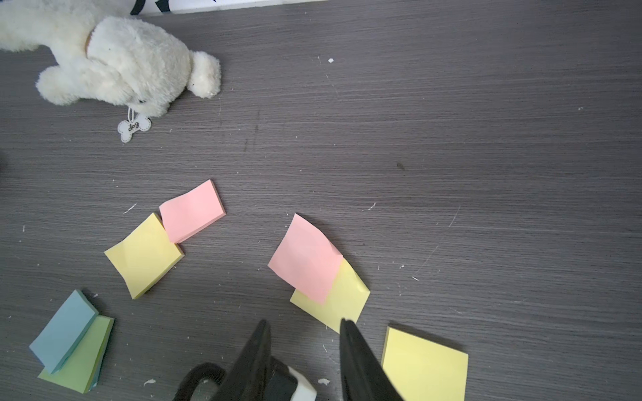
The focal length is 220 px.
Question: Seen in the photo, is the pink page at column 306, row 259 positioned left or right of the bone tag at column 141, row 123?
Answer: Right.

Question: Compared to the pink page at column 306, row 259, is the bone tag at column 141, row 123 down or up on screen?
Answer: Up.

